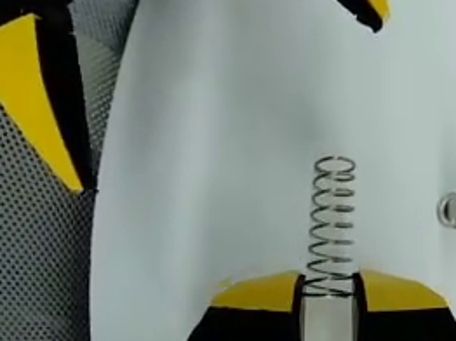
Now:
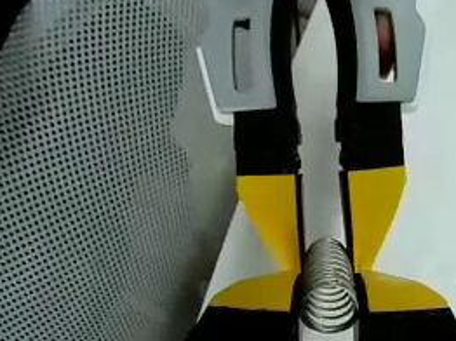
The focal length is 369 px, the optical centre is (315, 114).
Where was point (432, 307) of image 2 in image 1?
on the gripper
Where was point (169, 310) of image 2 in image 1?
[66, 312]
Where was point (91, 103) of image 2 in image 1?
out of view
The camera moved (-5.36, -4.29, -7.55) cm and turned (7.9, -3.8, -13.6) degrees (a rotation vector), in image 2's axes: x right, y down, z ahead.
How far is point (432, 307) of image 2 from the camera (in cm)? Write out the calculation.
Match in image 1: it moves with the camera, so can't triangulate
Depth ~ 7.8 cm
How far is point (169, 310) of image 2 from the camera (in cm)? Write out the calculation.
Match in image 1: (66, 312)
Lens distortion: too large to triangulate
Depth ~ 22.5 cm
